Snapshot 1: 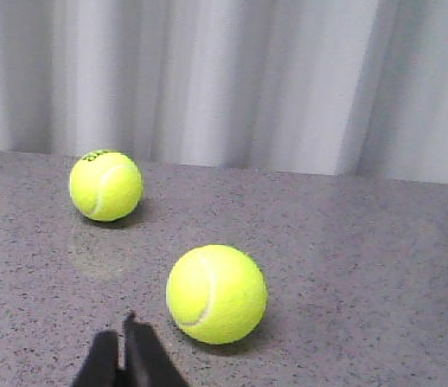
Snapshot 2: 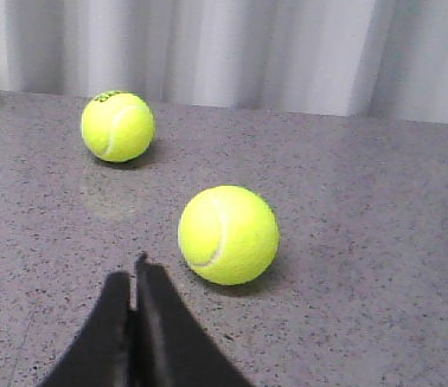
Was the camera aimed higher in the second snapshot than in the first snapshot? no
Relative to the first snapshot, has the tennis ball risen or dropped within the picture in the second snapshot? risen
